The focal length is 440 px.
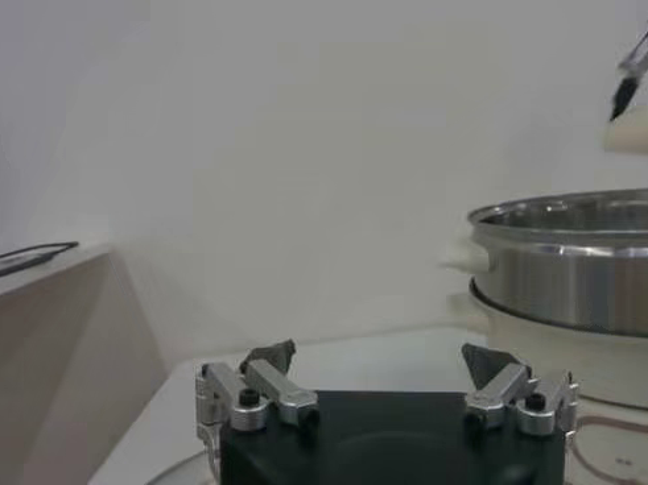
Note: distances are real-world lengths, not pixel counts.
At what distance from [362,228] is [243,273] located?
20.4 centimetres

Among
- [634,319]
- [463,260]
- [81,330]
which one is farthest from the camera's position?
[81,330]

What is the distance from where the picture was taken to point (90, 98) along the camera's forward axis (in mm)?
669

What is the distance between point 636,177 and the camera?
654 mm

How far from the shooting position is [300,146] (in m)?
0.670

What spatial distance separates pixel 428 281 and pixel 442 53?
353 mm

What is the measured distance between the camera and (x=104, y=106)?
26.40 inches

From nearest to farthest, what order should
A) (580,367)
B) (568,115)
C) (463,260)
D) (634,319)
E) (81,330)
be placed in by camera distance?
(634,319)
(580,367)
(463,260)
(568,115)
(81,330)

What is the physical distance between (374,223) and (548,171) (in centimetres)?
28.9

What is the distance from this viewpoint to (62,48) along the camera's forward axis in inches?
25.92

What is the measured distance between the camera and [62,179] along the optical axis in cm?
69.4

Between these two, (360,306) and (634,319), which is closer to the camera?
(634,319)

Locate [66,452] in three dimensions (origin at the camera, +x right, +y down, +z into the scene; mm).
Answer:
(-442, 363, 785)

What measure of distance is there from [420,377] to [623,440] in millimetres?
277

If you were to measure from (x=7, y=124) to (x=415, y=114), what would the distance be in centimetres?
60.6

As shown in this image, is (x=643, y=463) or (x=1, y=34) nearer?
(x=643, y=463)

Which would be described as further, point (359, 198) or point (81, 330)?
point (81, 330)

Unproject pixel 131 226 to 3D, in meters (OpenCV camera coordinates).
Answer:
(-0.298, -0.026, 0.704)

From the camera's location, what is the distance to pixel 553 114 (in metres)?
0.644

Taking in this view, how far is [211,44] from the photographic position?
0.648m

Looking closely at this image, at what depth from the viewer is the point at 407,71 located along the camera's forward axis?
25.31 inches

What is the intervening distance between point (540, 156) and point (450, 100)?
0.168m

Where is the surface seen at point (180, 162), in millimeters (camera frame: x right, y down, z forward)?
(-217, -121, 682)
